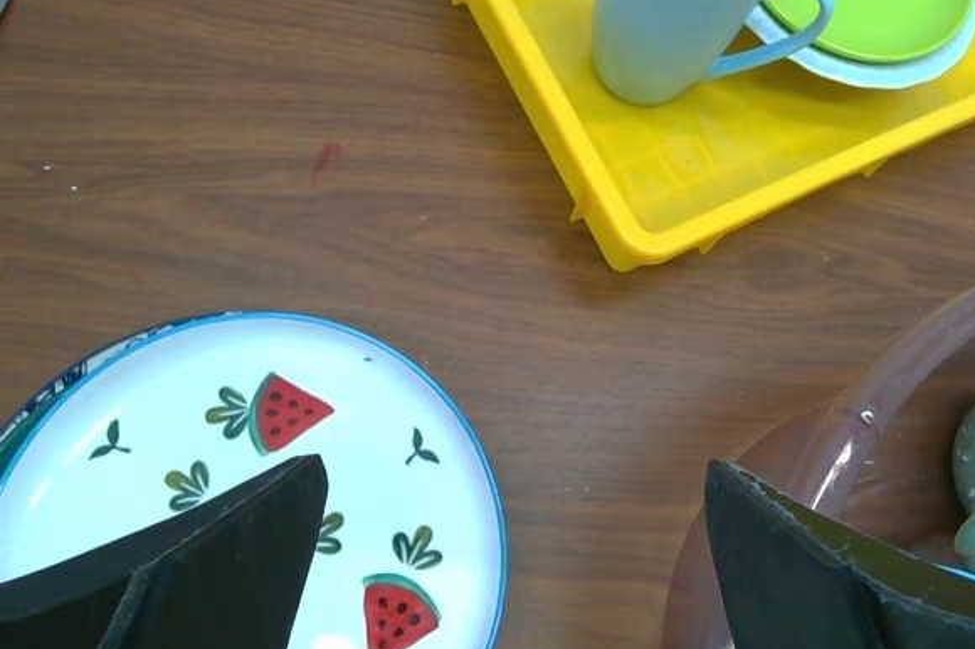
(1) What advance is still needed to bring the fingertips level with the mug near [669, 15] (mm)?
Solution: 249 millimetres
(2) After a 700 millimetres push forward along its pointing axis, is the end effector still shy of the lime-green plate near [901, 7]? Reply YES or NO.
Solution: NO
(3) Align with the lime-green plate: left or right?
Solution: Right
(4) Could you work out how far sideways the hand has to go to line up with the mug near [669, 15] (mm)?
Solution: 67 millimetres to the right
